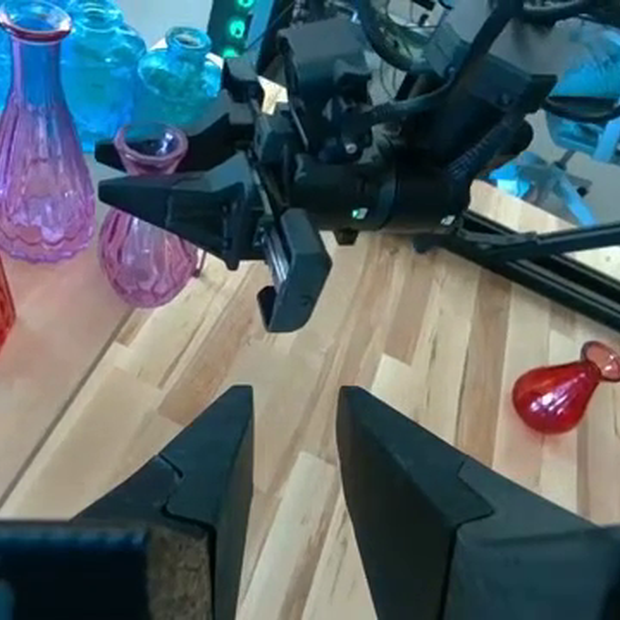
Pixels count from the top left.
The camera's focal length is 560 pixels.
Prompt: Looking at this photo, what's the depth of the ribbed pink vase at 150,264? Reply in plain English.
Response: In this image, the depth of the ribbed pink vase at 150,264 is roughly 0.332 m.

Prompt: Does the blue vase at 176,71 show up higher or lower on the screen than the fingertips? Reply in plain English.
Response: The blue vase at 176,71 is higher in the picture.

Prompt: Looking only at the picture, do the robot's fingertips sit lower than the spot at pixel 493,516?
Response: No.

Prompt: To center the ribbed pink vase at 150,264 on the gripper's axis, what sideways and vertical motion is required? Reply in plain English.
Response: The alignment correction needed for the ribbed pink vase at 150,264 in the end effector's frame is 0.071 m left and 0.030 m down.

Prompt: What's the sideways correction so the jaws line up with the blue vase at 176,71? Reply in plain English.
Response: The lateral offset of the blue vase at 176,71 from the gripper fingertips is 0.061 m left.

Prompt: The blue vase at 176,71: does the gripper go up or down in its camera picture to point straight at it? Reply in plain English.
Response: To line up on the blue vase at 176,71, the camera view shows the gripper should go up.

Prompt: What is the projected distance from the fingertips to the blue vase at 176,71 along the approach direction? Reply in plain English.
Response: The along-axis distance from the fingertips to the blue vase at 176,71 works out to 0.301 m.

